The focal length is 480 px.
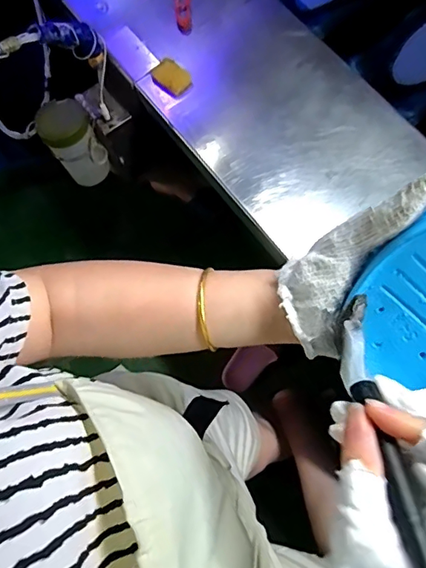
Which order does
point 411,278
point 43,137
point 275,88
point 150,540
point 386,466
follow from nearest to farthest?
point 150,540 → point 386,466 → point 411,278 → point 275,88 → point 43,137

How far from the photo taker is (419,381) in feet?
1.010

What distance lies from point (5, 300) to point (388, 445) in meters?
0.234

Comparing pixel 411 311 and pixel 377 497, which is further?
pixel 411 311

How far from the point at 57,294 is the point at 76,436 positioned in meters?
0.129

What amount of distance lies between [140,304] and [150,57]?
461 millimetres

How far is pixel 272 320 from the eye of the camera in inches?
13.07

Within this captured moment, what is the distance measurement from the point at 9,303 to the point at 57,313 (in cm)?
4.2

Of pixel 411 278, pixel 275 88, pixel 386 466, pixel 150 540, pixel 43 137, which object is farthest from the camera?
pixel 43 137

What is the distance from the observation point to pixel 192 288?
1.134 ft

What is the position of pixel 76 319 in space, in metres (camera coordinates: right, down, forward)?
(-0.098, 0.025, 0.341)

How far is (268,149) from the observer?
0.608 meters

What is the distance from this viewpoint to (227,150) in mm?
615

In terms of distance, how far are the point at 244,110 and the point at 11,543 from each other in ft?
1.876

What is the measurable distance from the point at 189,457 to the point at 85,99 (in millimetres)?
600

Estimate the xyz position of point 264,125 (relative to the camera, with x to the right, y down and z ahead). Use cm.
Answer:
(6.6, -20.5, 61.9)

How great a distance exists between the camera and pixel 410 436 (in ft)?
0.798

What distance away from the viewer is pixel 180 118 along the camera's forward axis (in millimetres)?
637

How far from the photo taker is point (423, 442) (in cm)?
23.9

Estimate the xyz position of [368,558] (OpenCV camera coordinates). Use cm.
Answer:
(7.1, 12.5, 22.6)

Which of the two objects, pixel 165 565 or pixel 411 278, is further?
pixel 411 278

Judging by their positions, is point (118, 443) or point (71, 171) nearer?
point (118, 443)

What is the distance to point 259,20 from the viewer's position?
0.669m
